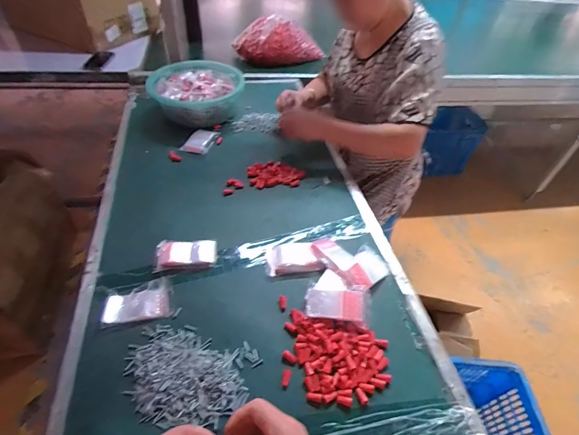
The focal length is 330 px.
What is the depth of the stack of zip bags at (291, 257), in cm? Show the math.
Edge pixels: (265, 271), (323, 263)
Physical size ≈ 11.9 cm
Size in pixels = √((323 − 265)² + (271 − 263)²) = 59 px
Depth = focal length × physical size ÷ size in pixels = 330 × 11.9 ÷ 59 = 66.6 cm
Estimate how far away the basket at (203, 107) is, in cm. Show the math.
Edge pixels: (145, 89), (244, 89)
Physical size ≈ 29.1 cm
Size in pixels = 244 − 145 = 99 px
Depth = focal length × physical size ÷ size in pixels = 330 × 29.1 ÷ 99 = 97.0 cm
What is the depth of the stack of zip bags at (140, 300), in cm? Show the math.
Edge pixels: (104, 306), (170, 295)
Physical size ≈ 11.7 cm
Size in pixels = √((170 − 104)² + (306 − 295)²) = 67 px
Depth = focal length × physical size ÷ size in pixels = 330 × 11.7 ÷ 67 = 57.6 cm
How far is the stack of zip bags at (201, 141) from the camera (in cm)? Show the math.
Edge pixels: (179, 150), (219, 133)
Physical size ≈ 12.1 cm
Size in pixels = √((219 − 179)² + (150 − 133)²) = 43 px
Depth = focal length × physical size ÷ size in pixels = 330 × 12.1 ÷ 43 = 92.9 cm
